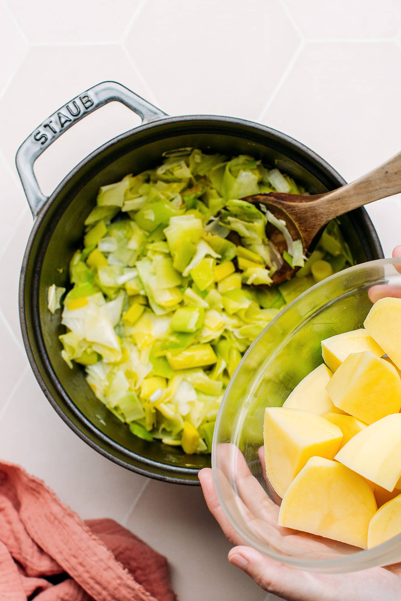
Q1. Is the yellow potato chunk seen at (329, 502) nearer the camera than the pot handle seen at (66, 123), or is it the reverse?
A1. the yellow potato chunk

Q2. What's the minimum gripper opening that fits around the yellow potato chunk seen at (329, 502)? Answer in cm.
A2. 4.6 cm

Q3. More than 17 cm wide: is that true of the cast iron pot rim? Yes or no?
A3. yes

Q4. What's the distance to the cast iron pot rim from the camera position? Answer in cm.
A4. 43.8 cm

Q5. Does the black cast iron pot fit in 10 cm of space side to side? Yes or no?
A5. no

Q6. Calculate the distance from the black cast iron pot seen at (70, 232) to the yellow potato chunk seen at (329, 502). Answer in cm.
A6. 27.1 cm

